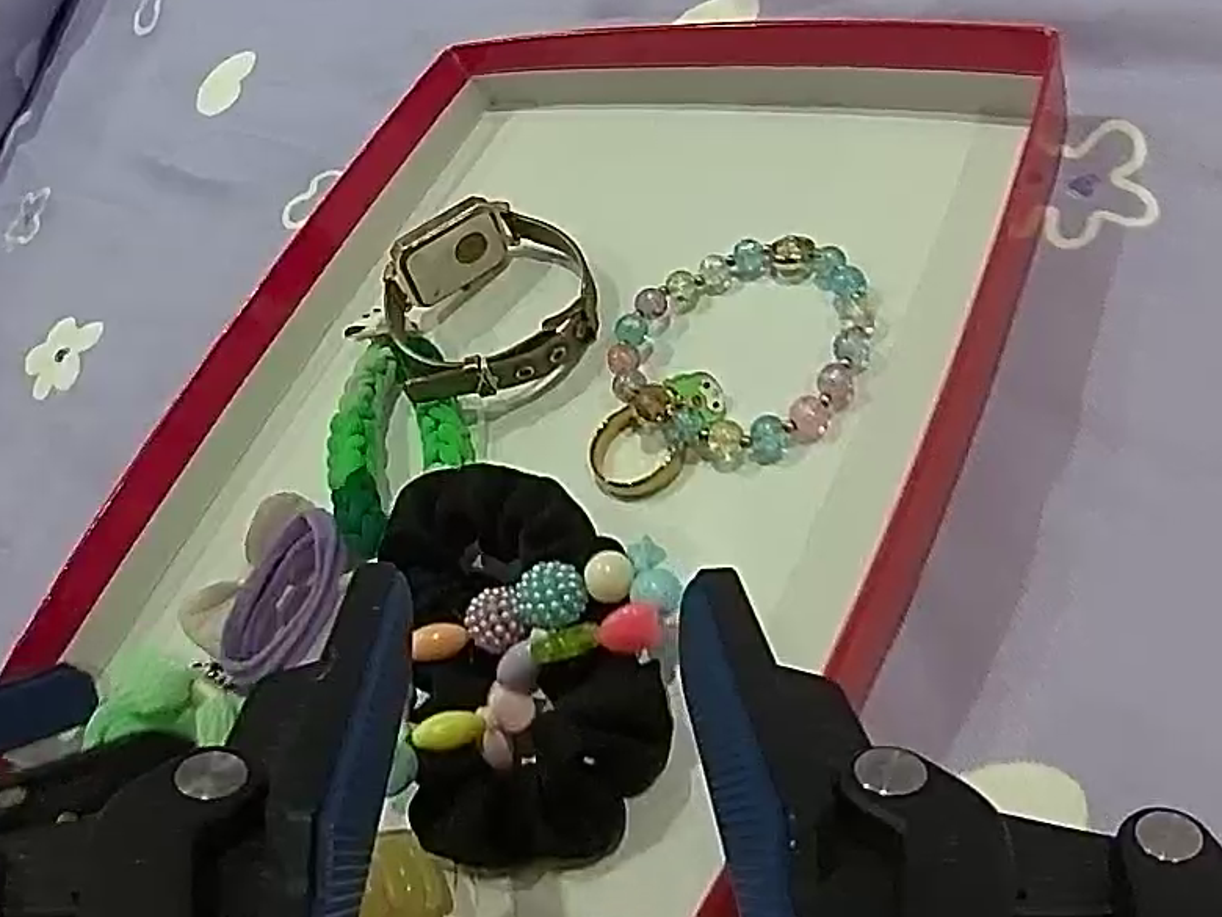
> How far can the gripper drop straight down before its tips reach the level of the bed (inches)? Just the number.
2.3
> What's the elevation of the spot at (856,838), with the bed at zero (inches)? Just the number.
3.2
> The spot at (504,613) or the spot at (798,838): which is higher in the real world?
spot at (798,838)
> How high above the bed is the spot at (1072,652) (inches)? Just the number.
0.0
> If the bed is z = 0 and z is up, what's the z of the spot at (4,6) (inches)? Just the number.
3.4
